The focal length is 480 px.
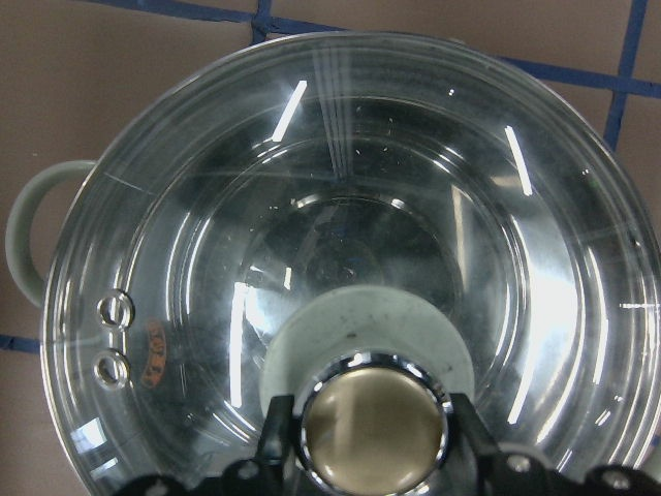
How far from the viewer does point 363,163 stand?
0.241 m

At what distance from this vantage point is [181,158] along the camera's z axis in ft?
0.664

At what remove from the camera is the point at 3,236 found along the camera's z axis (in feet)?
1.062

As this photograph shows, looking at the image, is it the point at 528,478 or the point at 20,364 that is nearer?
the point at 528,478

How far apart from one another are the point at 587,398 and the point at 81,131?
0.330 metres

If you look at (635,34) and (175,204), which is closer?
(175,204)

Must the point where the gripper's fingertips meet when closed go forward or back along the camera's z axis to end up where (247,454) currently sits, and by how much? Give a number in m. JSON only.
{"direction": "forward", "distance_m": 0.079}

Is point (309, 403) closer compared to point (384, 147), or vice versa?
point (309, 403)

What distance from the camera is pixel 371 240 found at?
0.276 metres

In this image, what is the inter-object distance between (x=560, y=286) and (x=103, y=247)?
20.1 centimetres

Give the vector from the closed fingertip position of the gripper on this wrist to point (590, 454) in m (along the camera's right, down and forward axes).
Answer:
(0.098, 0.030, 0.044)

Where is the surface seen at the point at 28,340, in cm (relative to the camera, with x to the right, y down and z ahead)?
(-21.0, 6.4, 33.0)

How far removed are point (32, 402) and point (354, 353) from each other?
300 mm

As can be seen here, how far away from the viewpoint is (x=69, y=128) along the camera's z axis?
31.7 cm

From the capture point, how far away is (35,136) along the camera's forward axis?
0.317 metres

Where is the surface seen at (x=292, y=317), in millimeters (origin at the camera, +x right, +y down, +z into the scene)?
(-14, 24, 163)

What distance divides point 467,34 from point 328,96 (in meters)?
0.162

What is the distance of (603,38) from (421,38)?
20.7cm

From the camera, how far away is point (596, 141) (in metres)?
0.186

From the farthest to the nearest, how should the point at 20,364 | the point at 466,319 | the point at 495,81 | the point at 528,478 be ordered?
the point at 20,364 > the point at 466,319 > the point at 495,81 > the point at 528,478

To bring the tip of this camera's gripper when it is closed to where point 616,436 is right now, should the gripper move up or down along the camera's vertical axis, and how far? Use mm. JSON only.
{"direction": "down", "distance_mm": 21}

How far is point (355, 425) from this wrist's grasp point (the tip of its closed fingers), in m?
0.025

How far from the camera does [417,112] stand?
20.5 cm

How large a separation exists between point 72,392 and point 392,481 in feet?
0.436

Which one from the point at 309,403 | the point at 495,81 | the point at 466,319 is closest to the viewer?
the point at 309,403

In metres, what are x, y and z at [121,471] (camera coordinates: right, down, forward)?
(-0.087, 0.092, 0.196)

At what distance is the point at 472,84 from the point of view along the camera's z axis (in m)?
0.186
